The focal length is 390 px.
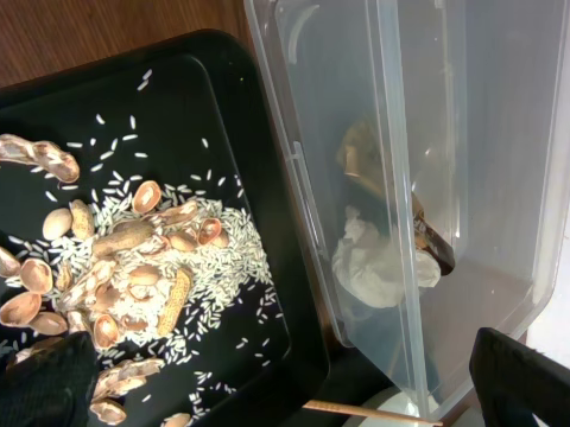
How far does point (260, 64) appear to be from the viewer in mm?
232

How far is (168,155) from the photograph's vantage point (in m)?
0.22

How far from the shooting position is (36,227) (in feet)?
0.63

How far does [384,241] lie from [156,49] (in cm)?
18.4

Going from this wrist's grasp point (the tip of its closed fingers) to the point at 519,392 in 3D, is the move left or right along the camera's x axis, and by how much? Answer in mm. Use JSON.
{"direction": "right", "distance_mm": 48}

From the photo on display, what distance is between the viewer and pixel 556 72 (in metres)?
0.27

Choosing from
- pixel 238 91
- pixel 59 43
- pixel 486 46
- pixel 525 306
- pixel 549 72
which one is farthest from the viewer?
pixel 525 306

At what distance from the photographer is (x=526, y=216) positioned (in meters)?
0.34

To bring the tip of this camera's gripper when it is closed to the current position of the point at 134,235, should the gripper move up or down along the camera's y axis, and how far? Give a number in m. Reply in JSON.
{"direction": "up", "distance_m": 0.022}

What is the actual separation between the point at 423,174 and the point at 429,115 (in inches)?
2.13

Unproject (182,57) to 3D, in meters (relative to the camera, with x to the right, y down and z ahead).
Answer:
(-0.055, -0.084, 0.207)

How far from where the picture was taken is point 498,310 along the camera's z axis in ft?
1.16

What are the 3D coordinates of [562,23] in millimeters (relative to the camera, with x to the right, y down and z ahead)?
(182, -125, 250)

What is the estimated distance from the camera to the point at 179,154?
0.730ft

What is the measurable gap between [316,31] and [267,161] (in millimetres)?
87

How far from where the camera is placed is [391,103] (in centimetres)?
17.6

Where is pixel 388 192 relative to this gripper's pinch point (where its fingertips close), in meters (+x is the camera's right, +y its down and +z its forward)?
(0.054, -0.045, 0.106)

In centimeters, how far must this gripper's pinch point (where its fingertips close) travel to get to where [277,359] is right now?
24.6

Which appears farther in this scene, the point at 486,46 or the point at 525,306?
the point at 525,306

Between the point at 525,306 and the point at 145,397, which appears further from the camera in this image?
the point at 525,306

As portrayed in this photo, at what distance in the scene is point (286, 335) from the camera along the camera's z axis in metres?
0.32

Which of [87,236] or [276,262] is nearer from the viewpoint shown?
[87,236]

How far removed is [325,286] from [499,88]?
214mm

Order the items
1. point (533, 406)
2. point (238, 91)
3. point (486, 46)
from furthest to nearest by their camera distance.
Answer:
point (486, 46) → point (238, 91) → point (533, 406)

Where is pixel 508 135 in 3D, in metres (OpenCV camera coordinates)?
(0.187, -0.065, 0.318)

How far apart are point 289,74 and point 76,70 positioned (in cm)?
11.8
